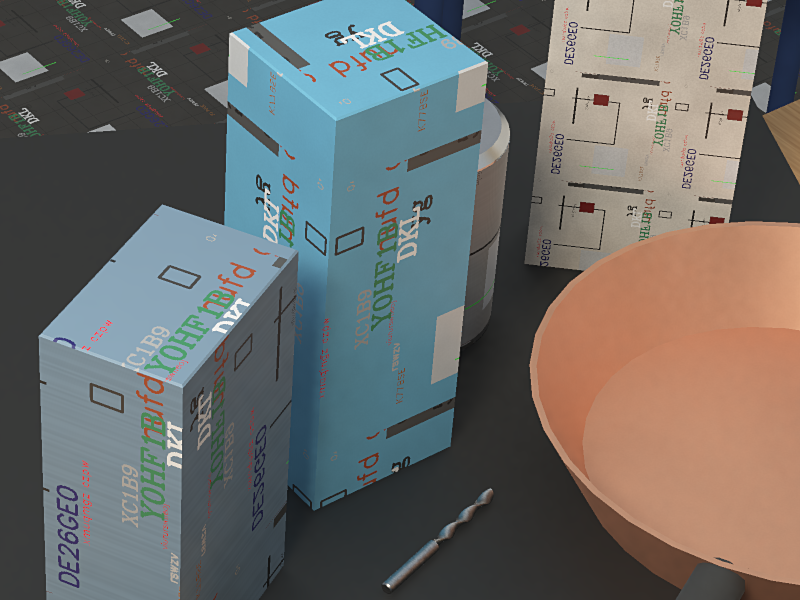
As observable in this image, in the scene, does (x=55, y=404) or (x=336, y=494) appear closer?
(x=55, y=404)

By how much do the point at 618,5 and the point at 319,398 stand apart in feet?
0.756

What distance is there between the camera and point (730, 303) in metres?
1.230

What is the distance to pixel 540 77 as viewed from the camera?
3065 mm

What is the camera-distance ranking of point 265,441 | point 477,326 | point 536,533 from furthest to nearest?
point 477,326, point 536,533, point 265,441

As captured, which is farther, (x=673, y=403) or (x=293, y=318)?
(x=673, y=403)

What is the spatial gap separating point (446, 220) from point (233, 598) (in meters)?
0.174

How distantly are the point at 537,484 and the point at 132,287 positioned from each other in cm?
25.0

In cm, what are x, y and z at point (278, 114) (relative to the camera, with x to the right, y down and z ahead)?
(-4.7, -7.2, 103.1)

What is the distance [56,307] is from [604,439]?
26.0cm

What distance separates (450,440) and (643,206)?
0.160 meters

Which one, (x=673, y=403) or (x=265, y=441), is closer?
(x=265, y=441)

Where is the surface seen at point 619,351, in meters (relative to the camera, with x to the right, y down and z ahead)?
(0.099, 0.023, 1.203)

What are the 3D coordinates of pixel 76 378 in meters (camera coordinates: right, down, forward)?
(-0.116, 0.028, 0.950)

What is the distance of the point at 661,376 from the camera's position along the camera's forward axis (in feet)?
3.942

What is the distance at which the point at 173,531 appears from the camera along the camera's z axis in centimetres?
97.4

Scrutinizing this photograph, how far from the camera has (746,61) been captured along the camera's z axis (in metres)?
1.182

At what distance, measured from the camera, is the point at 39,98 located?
2.969m

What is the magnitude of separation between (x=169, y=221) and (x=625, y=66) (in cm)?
27.7

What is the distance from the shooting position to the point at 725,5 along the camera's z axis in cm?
116.6

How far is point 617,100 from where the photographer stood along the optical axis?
120.2 centimetres

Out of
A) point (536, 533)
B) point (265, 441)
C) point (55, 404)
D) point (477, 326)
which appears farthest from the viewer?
point (477, 326)

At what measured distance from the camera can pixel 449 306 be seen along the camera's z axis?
1105mm
